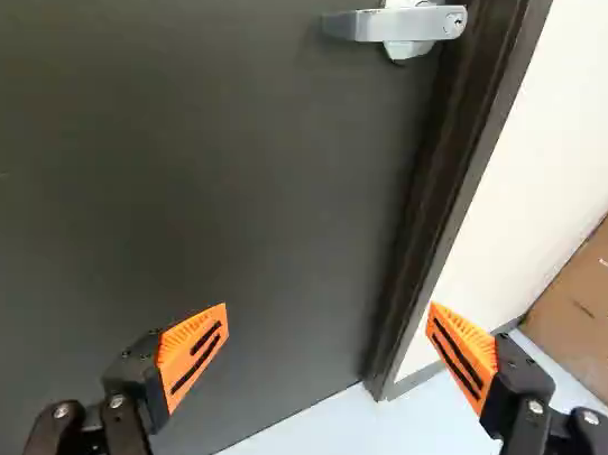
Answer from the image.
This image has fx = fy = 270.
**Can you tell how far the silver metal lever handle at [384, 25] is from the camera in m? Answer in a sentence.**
Its depth is about 0.251 m.

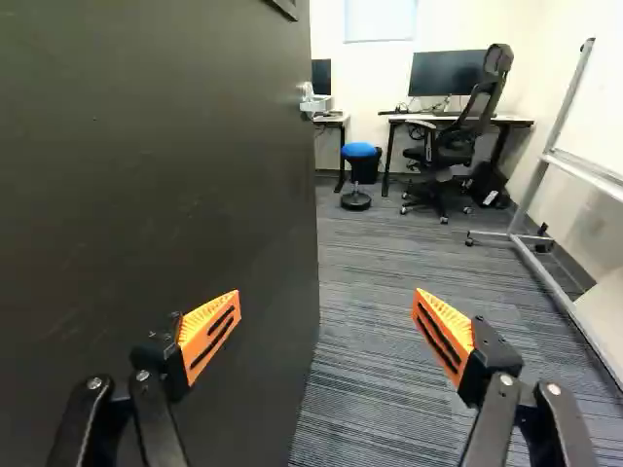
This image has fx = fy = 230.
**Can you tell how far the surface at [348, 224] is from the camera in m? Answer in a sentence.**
Its depth is about 2.097 m.

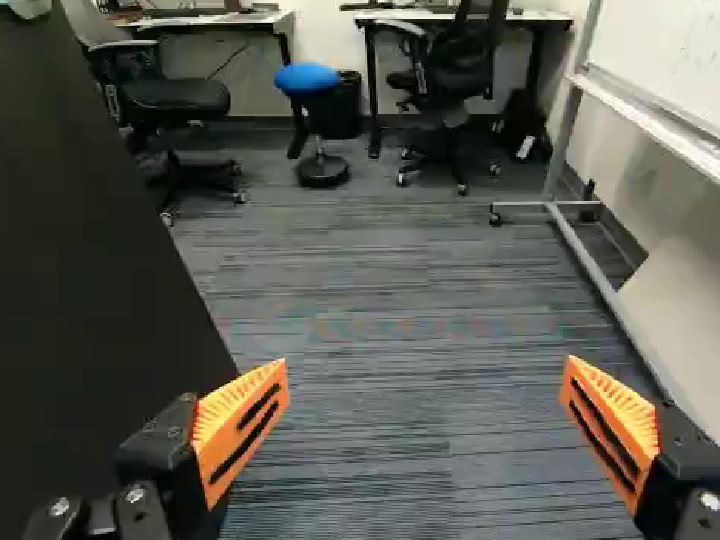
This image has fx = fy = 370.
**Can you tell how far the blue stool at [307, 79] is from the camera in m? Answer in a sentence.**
Its depth is about 1.864 m.

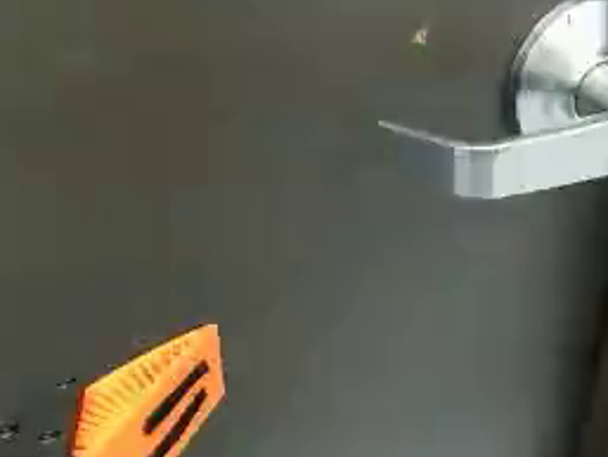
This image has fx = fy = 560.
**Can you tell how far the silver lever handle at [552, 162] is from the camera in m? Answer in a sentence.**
Its depth is about 0.207 m.

